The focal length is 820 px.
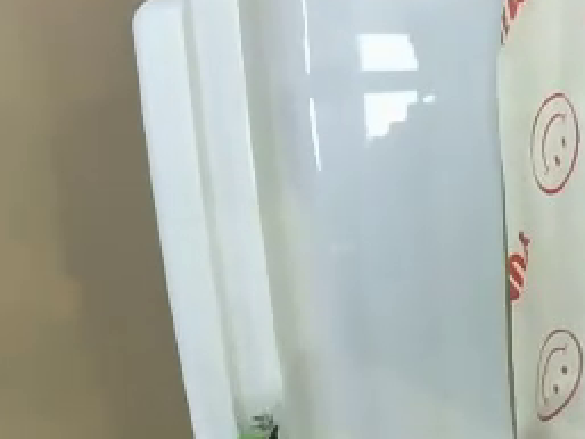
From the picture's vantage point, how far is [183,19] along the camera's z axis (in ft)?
0.466

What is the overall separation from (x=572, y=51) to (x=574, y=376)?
0.065 m

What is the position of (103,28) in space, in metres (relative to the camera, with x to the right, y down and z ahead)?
(-0.042, -0.041, 0.173)

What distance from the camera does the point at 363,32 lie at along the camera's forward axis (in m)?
0.152

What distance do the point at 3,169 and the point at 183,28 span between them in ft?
0.223

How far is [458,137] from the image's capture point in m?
0.154

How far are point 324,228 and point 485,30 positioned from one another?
0.049 m

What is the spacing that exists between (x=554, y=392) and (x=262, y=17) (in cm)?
9.1

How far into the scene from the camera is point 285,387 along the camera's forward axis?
163 mm

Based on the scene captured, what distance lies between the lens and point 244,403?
163 mm

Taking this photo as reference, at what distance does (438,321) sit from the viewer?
0.164 metres

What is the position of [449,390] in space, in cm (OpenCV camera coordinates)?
(3.2, 3.6, 16.7)

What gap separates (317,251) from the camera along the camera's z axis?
6.42 inches

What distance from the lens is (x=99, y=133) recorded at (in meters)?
0.179

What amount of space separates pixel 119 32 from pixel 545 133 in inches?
3.59

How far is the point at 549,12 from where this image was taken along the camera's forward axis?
0.134m

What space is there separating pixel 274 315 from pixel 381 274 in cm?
2.3

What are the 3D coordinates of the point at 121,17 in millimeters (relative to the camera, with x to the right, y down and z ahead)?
(-37, -43, 171)
